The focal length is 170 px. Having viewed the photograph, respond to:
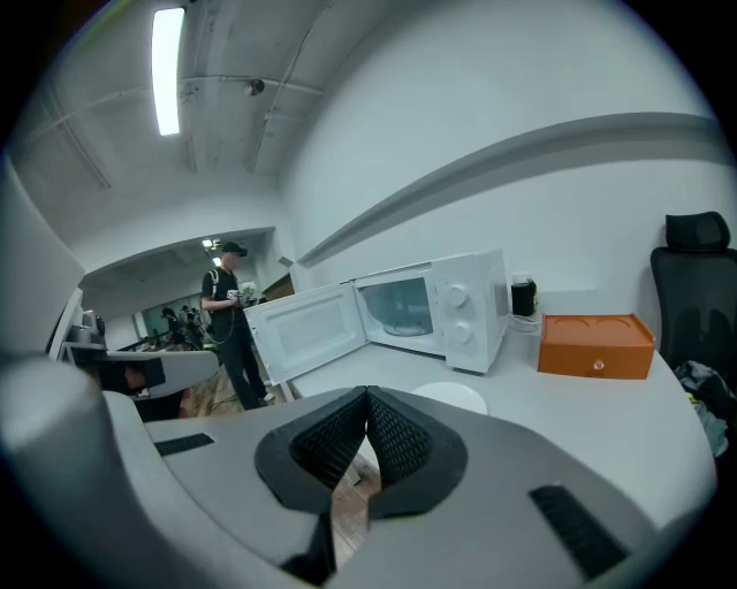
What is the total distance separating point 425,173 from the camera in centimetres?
82.2

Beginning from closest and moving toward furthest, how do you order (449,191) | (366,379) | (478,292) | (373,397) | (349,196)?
(373,397) → (478,292) → (366,379) → (449,191) → (349,196)

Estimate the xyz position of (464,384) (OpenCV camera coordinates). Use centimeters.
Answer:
(19.7, 17.8, 31.3)

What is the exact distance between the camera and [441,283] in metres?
0.334

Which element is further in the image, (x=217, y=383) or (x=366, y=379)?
(x=217, y=383)

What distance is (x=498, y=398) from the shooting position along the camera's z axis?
0.807 feet

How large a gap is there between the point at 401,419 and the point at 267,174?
141.72 inches

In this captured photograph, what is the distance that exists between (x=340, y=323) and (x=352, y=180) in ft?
4.031

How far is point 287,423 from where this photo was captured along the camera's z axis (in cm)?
6.4

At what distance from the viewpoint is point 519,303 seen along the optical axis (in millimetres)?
514

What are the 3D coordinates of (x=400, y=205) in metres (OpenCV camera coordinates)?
(0.225, -0.680, 1.167)

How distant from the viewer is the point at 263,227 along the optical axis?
92.78 inches

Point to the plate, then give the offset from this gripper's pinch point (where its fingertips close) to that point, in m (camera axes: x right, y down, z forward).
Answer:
(451, 397), offset (0.161, 0.131, 0.175)

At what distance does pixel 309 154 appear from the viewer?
160.4 centimetres

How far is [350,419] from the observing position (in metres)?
0.090

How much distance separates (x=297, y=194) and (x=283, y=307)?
2.221 m

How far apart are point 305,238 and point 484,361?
2.339m

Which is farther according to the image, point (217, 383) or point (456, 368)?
point (217, 383)
